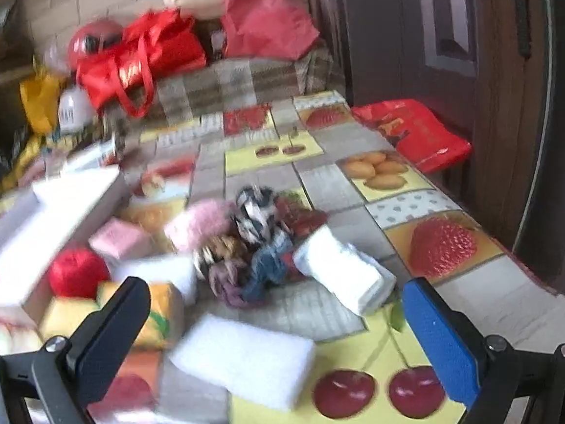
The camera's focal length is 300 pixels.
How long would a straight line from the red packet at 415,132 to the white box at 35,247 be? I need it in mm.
828 mm
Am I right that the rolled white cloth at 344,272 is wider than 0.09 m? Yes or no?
No
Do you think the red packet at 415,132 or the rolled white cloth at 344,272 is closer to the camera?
The rolled white cloth
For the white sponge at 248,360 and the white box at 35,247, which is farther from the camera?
The white box
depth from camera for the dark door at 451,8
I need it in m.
0.509 m
